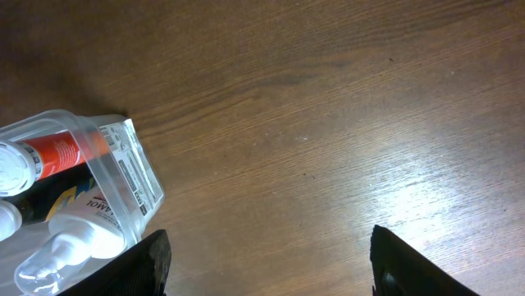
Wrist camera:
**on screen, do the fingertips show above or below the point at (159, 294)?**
above

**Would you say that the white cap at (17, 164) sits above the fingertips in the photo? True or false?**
true

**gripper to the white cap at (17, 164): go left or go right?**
left

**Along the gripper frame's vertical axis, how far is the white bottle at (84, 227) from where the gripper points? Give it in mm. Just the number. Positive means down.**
73

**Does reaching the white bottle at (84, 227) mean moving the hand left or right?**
left

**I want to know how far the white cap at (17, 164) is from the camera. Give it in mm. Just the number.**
157

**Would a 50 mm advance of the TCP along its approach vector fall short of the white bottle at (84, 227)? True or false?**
true

